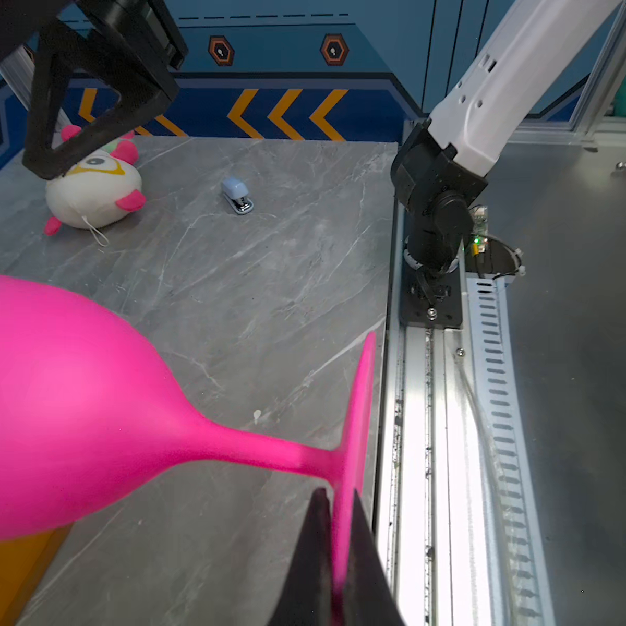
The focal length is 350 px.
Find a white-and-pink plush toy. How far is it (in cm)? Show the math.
Pixel: (95, 194)
Edge pixels: (45, 228), (134, 168)
Size in pixels = sqrt((134 - 45)^2 + (228 - 168)^2) = 107 px
Real size ≈ 14.4 cm
Depth = focal length * real size / size in pixels = 350 * 14.4 / 107 = 47.1 cm
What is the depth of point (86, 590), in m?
0.284
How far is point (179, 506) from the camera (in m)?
0.315
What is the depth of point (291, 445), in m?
0.097
